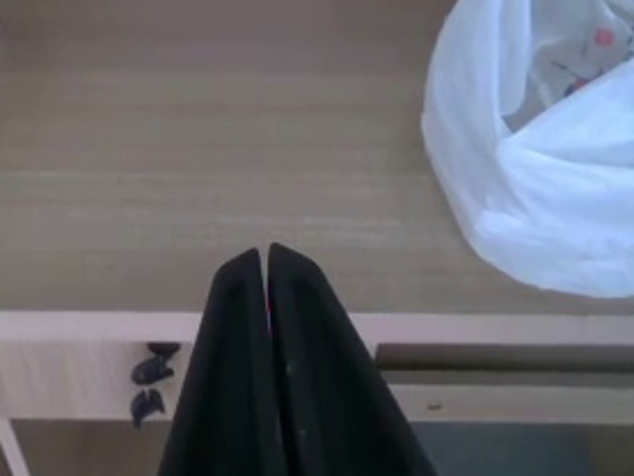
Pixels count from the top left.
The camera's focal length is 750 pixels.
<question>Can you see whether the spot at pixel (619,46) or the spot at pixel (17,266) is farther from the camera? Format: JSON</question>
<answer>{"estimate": "spot at pixel (619,46)"}</answer>
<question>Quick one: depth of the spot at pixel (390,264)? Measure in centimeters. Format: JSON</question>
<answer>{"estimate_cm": 50.7}</answer>
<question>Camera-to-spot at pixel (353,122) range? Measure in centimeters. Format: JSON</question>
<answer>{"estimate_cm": 59.9}</answer>
